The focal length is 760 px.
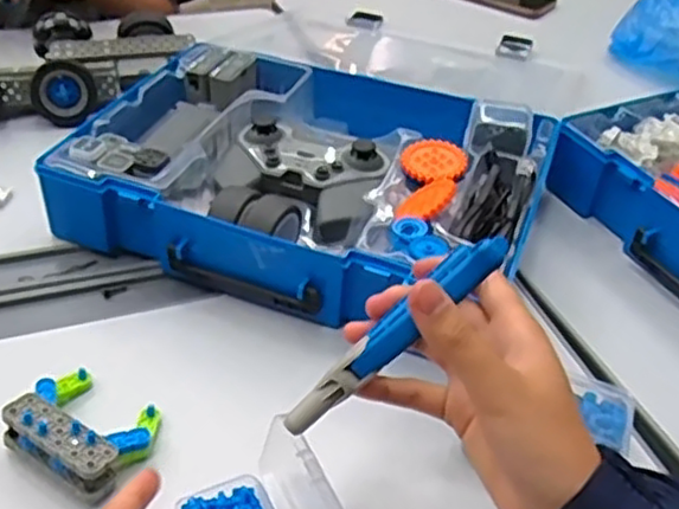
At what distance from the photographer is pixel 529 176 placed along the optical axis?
0.573 m

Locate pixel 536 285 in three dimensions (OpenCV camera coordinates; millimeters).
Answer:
(155, 25, 604)

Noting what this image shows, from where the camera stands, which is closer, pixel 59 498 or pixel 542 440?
pixel 542 440

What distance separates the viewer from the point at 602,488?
1.093 ft

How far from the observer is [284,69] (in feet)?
2.427

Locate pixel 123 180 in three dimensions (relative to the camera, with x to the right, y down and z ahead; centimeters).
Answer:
(-15.9, -5.5, 55.8)

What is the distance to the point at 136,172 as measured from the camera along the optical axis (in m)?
0.574

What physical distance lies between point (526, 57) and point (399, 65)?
6.20 inches

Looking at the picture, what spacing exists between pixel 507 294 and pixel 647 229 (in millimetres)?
279

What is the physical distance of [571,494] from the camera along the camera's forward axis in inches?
12.78

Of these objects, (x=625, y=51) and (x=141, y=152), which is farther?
(x=625, y=51)

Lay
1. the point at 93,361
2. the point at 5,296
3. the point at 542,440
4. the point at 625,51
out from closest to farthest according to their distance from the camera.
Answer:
the point at 542,440 → the point at 93,361 → the point at 5,296 → the point at 625,51

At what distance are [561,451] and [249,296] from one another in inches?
11.28

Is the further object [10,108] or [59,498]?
[10,108]

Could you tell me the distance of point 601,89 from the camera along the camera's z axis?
34.60 inches

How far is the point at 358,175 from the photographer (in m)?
0.618

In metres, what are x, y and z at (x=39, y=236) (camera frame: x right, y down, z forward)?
(-0.242, -0.015, 0.610)

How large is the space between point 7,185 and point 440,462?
1.440 feet

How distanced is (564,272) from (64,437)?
395mm

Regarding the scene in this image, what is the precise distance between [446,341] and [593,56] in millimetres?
711

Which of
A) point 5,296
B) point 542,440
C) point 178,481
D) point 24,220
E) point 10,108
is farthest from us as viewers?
point 10,108

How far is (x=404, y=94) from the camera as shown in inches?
28.26

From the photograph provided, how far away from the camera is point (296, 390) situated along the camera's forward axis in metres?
0.496
